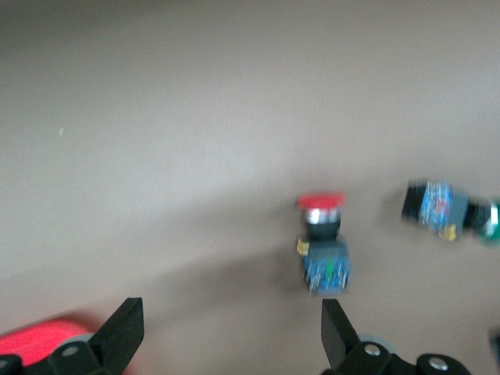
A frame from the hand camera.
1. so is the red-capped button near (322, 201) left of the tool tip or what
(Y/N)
N.
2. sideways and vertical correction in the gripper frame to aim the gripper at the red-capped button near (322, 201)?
6.8 centimetres to the right; 4.6 centimetres up.
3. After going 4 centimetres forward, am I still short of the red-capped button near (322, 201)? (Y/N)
Y.
